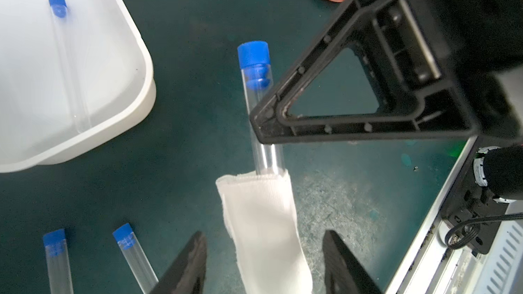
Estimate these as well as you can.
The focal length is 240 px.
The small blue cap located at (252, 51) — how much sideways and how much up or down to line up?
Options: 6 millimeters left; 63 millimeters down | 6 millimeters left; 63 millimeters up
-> 6 millimeters left; 63 millimeters up
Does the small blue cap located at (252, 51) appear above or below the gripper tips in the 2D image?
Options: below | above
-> above
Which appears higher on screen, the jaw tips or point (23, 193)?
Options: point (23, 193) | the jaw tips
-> point (23, 193)
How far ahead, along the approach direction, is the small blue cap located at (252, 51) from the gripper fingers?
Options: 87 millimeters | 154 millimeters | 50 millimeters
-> 50 millimeters
